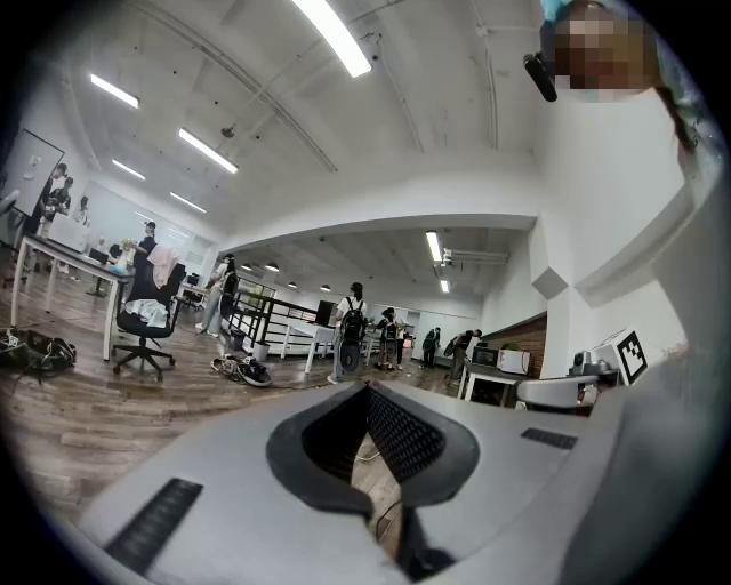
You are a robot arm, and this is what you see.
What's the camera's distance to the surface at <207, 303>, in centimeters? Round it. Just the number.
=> 260
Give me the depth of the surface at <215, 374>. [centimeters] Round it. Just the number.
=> 143
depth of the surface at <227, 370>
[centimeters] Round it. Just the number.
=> 159
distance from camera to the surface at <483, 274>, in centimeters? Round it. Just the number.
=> 436
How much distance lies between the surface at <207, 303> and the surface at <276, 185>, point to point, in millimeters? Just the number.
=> 3011
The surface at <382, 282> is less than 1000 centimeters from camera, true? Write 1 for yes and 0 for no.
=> 1
